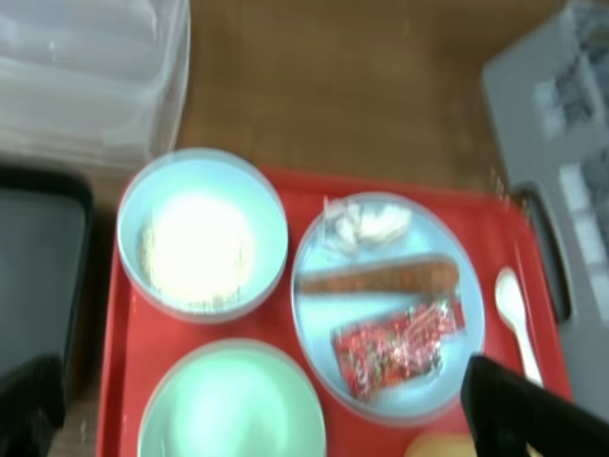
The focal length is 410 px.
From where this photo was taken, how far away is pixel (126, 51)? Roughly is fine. Maybe 34cm.
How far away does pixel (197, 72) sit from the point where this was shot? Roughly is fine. 37cm or so.
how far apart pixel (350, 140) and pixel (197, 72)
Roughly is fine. Somewhere around 16cm.
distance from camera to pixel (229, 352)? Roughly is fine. 30cm from the camera.
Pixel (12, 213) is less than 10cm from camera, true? No
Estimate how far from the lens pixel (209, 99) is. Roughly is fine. Around 37cm.
